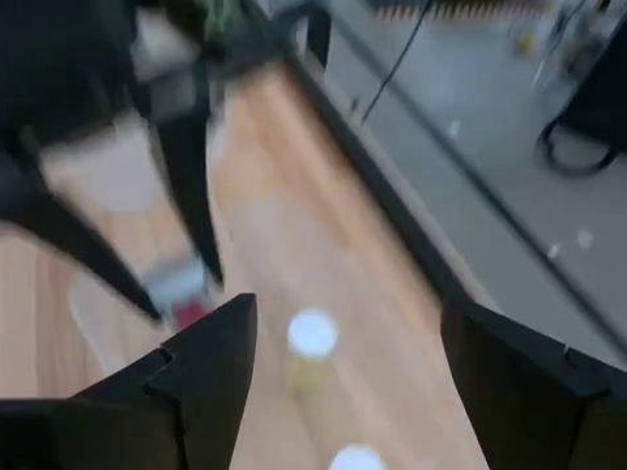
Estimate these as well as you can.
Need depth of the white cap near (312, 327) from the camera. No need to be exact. Around 23 centimeters.
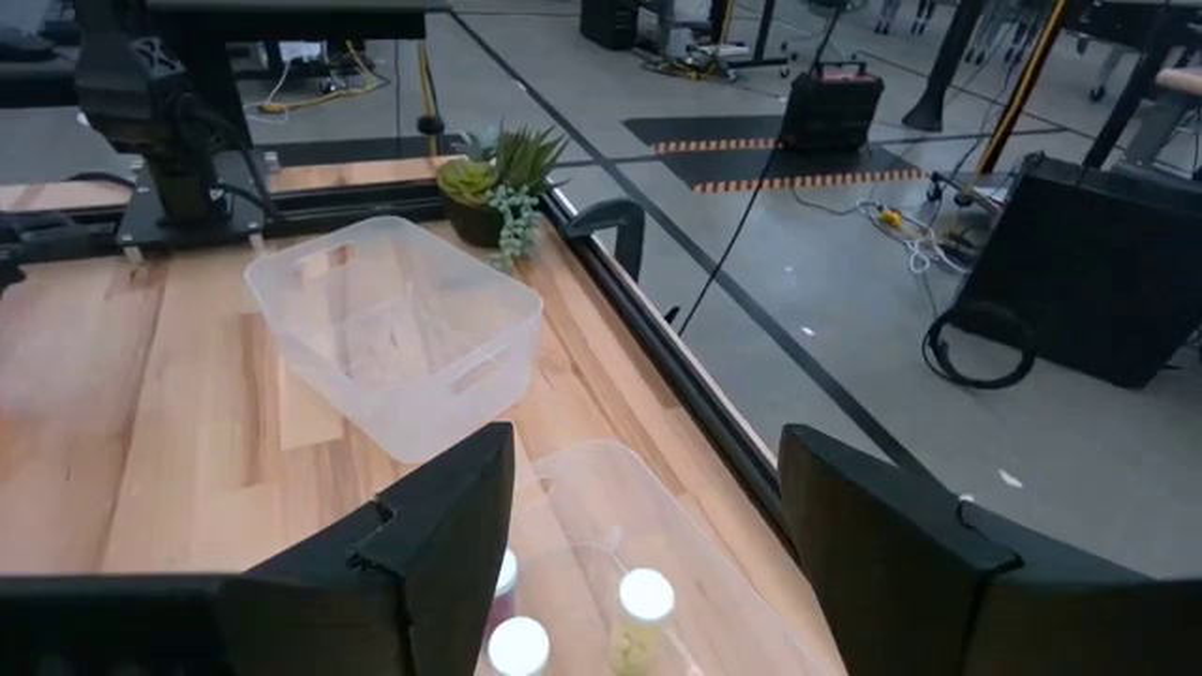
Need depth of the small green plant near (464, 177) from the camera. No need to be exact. Around 63 centimeters.
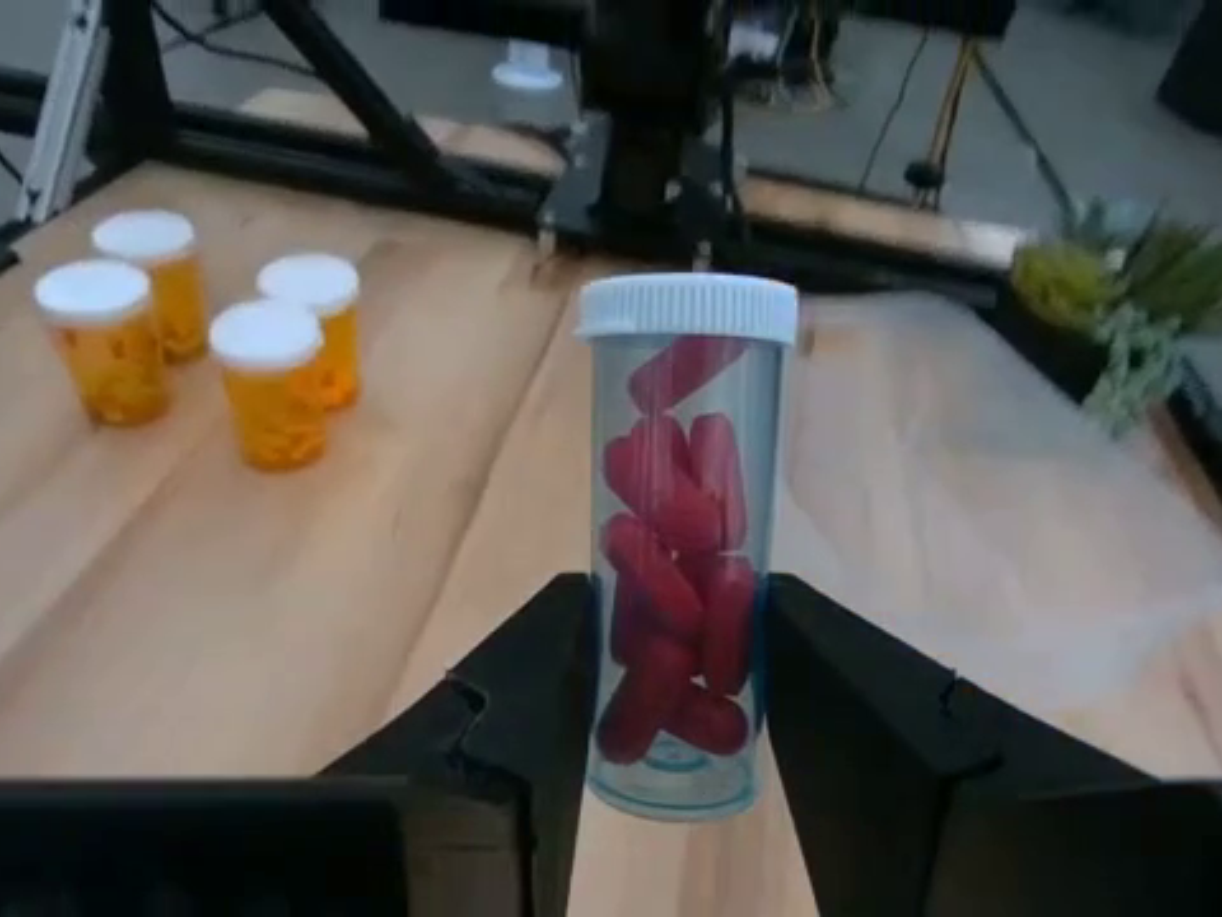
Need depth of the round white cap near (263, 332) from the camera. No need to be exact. Around 35 centimeters.
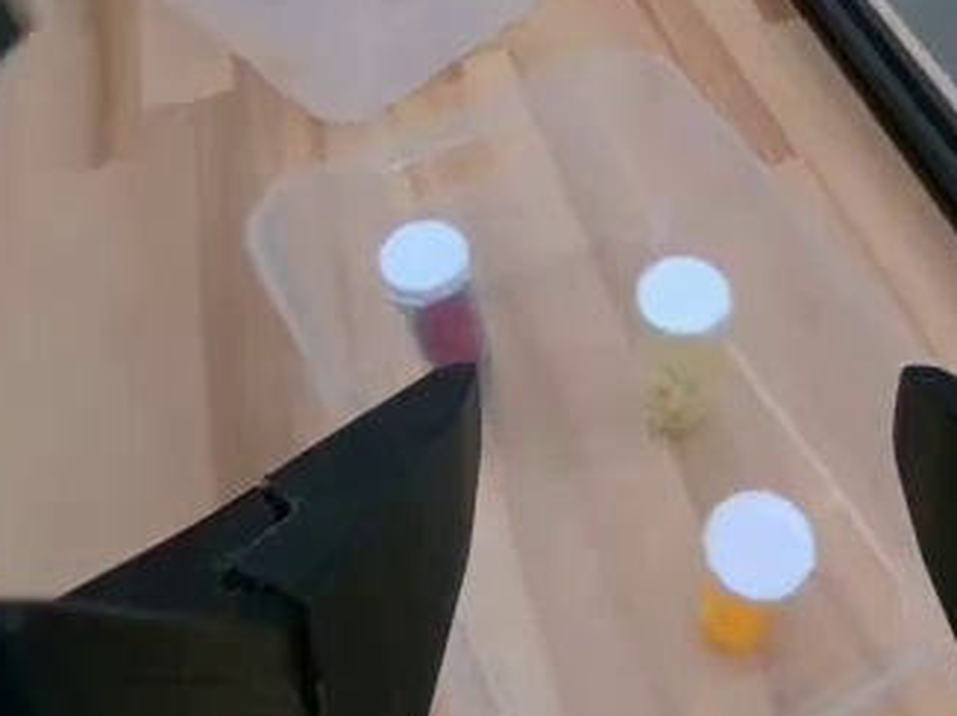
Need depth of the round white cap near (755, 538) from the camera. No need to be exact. Around 23 centimeters.
